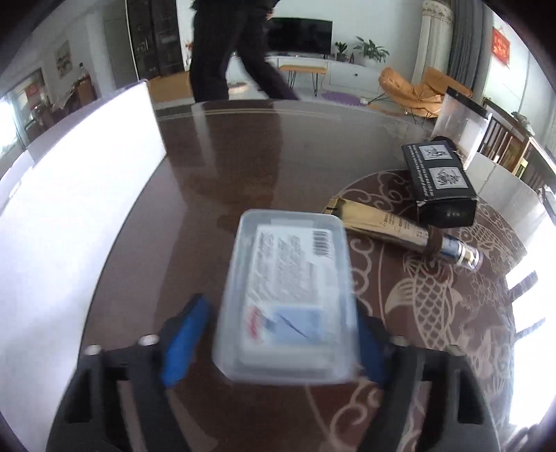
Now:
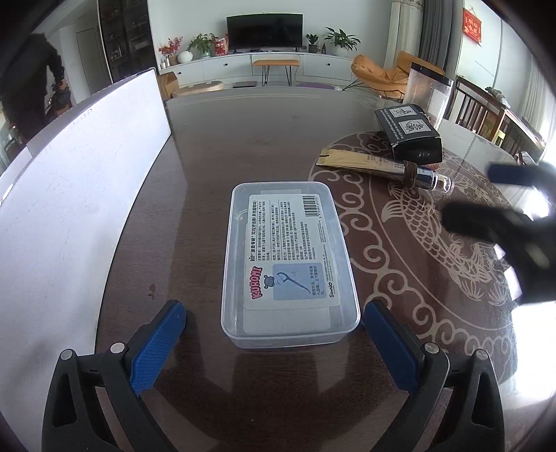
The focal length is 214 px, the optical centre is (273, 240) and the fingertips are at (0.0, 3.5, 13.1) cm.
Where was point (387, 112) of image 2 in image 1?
[416, 150]
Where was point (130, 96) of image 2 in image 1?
[123, 109]
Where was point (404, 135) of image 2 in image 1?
[434, 191]
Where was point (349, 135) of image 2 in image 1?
[368, 176]
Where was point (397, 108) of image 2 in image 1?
[428, 146]
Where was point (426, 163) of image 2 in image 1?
[454, 225]
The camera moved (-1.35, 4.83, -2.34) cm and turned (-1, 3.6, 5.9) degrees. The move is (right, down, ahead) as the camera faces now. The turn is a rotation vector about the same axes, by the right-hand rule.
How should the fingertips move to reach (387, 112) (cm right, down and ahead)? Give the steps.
In image 1: (416, 150)
Lens distortion: too large to triangulate
Depth: about 20.2 cm
Right of the camera: about 14.1 cm
Down from the camera: about -15.9 cm
From the fingertips = (right, down, depth) - fingertips = (14.1, -15.9, 20.2) - (0.0, 3.5, 13.1) = (14.1, -19.4, 7.1) cm
Between the fingers? no
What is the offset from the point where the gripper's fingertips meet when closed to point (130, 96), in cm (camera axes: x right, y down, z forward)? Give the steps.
In image 1: (123, 109)
Lens distortion: too large to triangulate
Depth: about 13.6 cm
Right of the camera: about -13.8 cm
Down from the camera: about -14.0 cm
From the fingertips = (right, down, depth) - fingertips = (-13.8, -14.0, 13.6) - (0.0, 3.5, 13.1) = (-13.8, -17.5, 0.5) cm
Between the fingers? no
